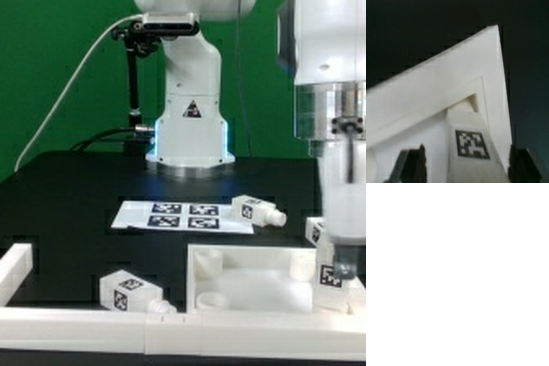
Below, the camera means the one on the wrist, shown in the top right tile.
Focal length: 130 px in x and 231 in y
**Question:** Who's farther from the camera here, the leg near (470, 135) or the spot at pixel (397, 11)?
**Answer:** the spot at pixel (397, 11)

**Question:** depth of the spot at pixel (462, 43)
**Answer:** 117 mm

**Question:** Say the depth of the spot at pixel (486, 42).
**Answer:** 115 mm

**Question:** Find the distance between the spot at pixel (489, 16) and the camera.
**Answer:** 140 mm

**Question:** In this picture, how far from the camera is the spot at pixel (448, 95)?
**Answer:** 118 mm

